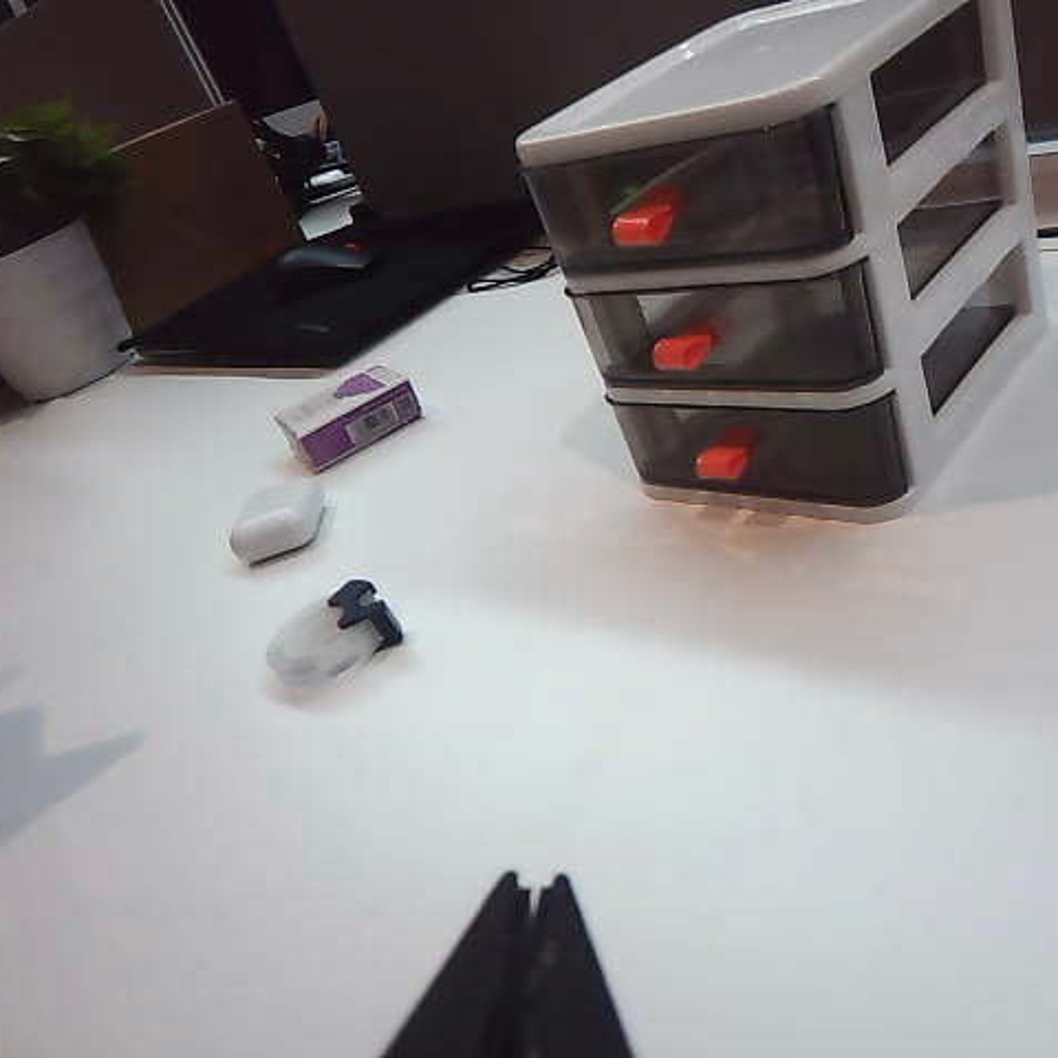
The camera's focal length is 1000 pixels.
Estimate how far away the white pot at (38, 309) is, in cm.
89.3
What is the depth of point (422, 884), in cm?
30.1
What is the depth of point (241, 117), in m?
1.11
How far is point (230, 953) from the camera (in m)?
0.30
